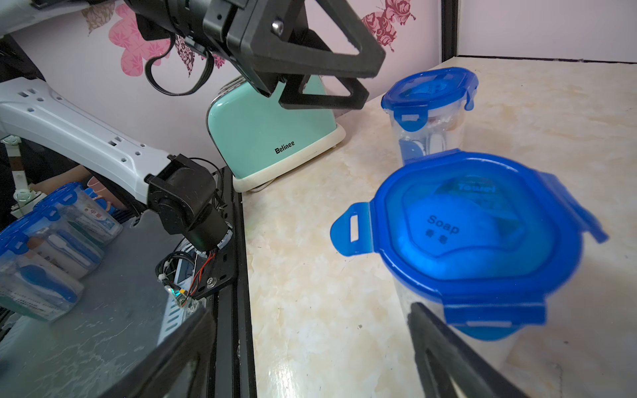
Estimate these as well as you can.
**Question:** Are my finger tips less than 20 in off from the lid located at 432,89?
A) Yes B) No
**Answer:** A

